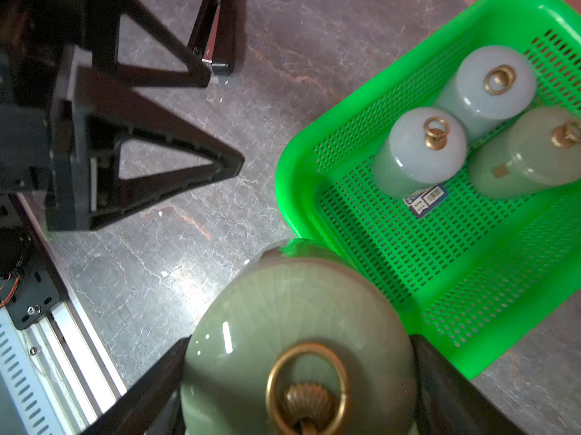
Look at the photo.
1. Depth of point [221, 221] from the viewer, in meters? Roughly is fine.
0.35 m.
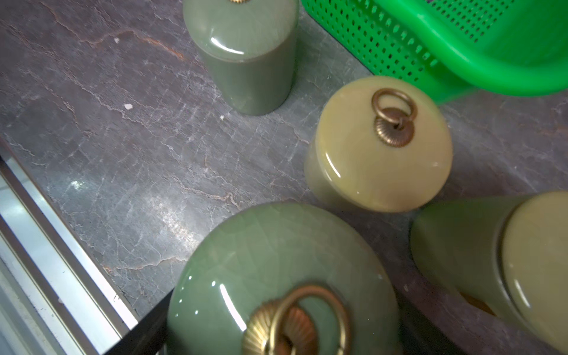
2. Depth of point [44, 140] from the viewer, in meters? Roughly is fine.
0.21 m.
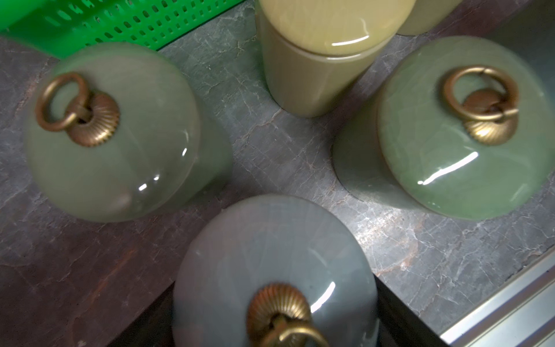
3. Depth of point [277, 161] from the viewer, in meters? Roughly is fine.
0.17 m.
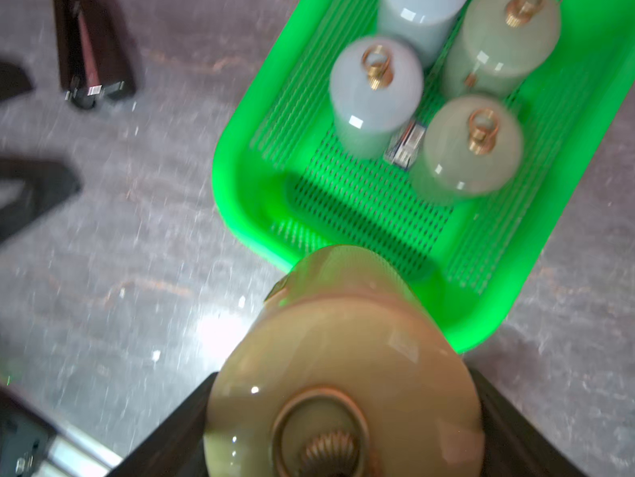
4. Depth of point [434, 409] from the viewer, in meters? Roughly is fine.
0.07 m.
